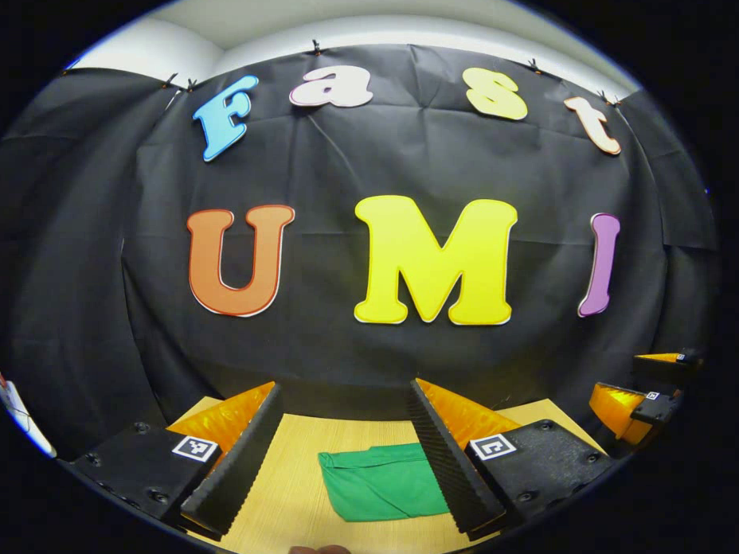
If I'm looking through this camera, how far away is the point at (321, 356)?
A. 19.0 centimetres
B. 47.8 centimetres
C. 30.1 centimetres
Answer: B.
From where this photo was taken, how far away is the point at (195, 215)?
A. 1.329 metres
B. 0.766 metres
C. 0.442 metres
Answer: C.
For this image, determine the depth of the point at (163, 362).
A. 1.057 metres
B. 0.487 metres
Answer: B.
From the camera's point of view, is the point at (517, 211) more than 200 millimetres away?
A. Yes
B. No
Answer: A.
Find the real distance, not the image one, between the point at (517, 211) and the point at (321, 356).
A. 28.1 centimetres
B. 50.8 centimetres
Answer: B.
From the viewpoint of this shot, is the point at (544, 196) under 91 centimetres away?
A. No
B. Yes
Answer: B.
